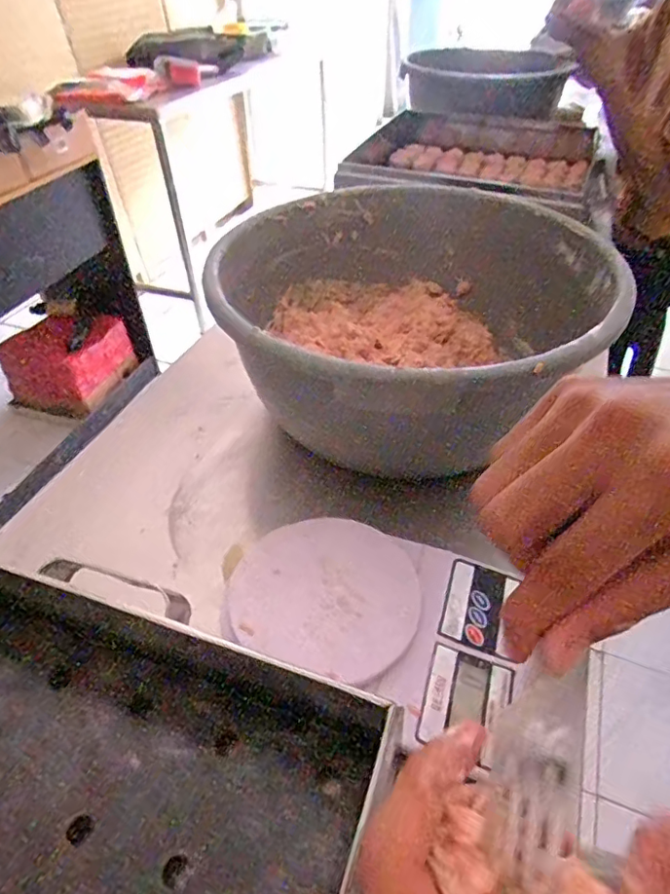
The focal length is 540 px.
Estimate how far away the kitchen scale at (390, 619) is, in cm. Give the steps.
Endpoints: (224, 562), (523, 668)
Actual size ~ 23.2 cm
Size in the image = sqrt((523 - 224)**2 + (668 - 562)**2) = 317 px
Depth = focal length * actual size / size in the image = 540 * 23.2 / 317 = 39.5 cm
